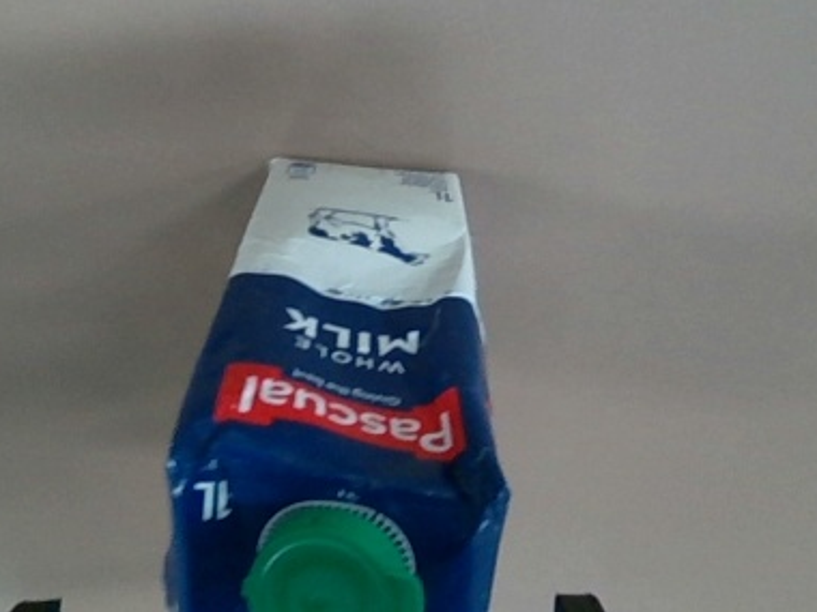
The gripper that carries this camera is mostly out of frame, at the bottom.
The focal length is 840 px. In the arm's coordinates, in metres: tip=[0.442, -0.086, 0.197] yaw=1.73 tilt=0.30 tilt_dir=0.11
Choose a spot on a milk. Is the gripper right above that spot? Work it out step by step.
Milk: pixel (340, 432)
Going straight down, the gripper lands at: (309, 610)
Gap right in the image: about 0.006 m
Gap up in the image: about 0.024 m
Image right, in the arm's axes = (cos(yaw), sin(yaw)) = (cos(1.73), sin(1.73)) = (-0.159, 0.987)
Image up, in the arm's axes = (-sin(yaw), cos(yaw)) = (-0.987, -0.159)
Move = gap right * image right + gap up * image up = 0.006 * (-0.159, 0.987) + 0.024 * (-0.987, -0.159) = (-0.025, 0.002) m
Goal = tip + move = (0.442, -0.086) + (-0.025, 0.002) = (0.417, -0.084) m
Distance to move = sqrt((-0.025)^2 + 0.002^2) = 0.025 m
Lined up (within 0.02 m)? 0.025 >= 0.02, so no
